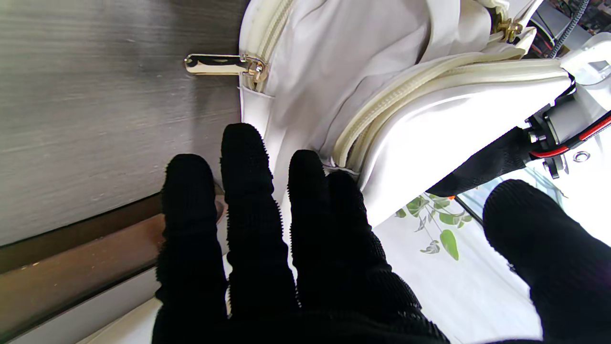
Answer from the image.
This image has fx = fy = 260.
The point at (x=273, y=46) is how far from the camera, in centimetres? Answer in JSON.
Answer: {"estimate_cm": 13.1}
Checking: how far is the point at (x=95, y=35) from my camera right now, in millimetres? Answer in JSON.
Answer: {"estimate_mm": 92}
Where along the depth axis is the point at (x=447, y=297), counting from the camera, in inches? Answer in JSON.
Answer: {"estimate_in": 26.4}
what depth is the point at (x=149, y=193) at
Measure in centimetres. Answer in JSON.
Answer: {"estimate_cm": 18.7}
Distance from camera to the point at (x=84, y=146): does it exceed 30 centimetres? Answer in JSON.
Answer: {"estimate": false}
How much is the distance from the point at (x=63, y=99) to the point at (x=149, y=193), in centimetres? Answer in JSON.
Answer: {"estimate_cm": 9.9}
